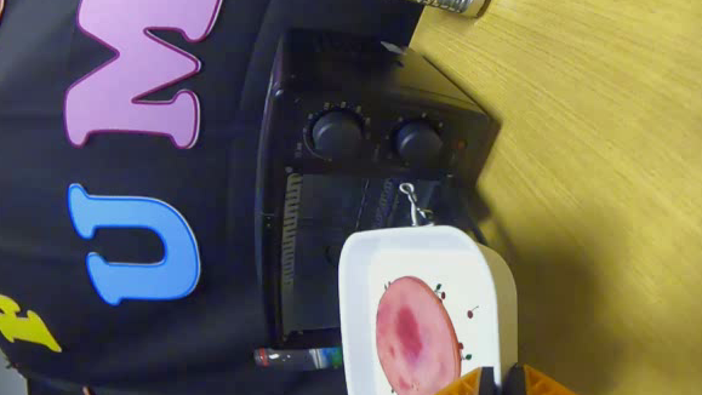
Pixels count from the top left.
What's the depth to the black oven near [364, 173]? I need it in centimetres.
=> 30.8 cm
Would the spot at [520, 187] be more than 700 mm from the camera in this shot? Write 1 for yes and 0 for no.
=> 0
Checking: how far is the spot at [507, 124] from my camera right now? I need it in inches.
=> 12.3 in
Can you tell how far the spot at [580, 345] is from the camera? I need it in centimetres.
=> 23.2 cm
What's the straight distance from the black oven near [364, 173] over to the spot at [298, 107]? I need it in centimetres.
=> 8.0 cm
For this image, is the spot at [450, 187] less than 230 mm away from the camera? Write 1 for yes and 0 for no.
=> 0
